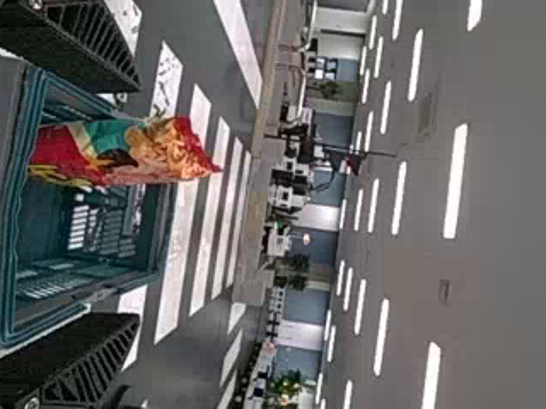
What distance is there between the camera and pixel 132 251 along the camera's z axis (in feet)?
1.831

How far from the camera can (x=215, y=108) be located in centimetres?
394.0

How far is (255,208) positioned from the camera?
23.524 ft

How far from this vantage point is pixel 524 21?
10.081 ft

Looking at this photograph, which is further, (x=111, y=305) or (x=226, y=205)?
(x=226, y=205)

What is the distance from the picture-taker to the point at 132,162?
366 millimetres

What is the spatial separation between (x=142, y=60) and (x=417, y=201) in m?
4.402

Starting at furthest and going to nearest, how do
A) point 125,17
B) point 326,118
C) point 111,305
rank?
point 326,118, point 111,305, point 125,17

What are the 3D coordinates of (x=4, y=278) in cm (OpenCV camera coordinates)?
(-18.0, 5.0, 25.1)

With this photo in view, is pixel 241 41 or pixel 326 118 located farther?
pixel 326 118

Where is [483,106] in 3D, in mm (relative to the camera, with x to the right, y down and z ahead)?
(2110, -984, 3628)

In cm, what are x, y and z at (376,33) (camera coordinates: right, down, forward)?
(346.5, -576.2, 1225.1)

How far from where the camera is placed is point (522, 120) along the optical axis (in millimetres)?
2874

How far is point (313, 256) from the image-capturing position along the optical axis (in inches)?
619.46

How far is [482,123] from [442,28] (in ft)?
8.483

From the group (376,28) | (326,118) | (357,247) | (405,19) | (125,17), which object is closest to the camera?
(125,17)

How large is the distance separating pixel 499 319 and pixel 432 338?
1408 millimetres

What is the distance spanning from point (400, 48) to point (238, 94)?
16.990ft

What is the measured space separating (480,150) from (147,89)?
121.67 inches

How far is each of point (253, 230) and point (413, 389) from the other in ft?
12.613

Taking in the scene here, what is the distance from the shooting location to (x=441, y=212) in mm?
4422

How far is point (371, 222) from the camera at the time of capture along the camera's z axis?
8.810 meters
